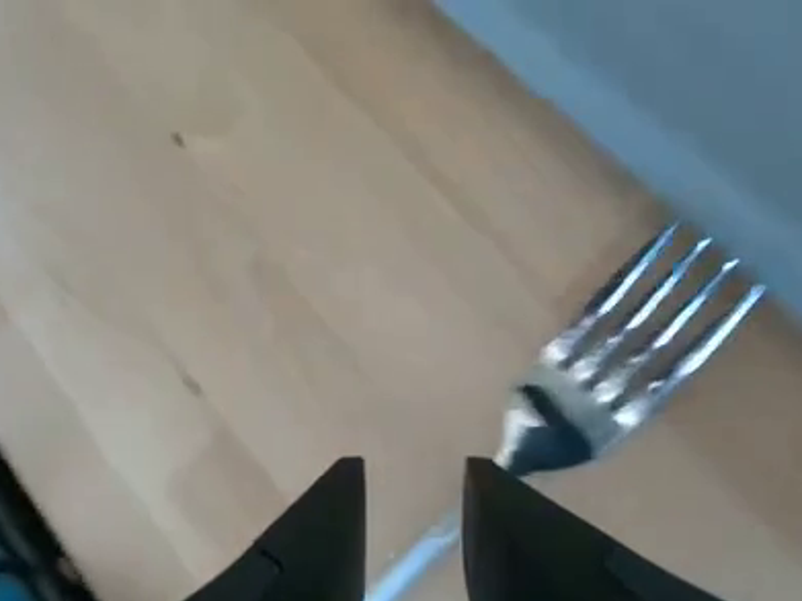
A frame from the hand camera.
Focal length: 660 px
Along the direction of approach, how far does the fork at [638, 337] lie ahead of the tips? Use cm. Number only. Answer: 4.6
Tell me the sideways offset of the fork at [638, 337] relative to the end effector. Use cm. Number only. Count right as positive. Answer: 5.3
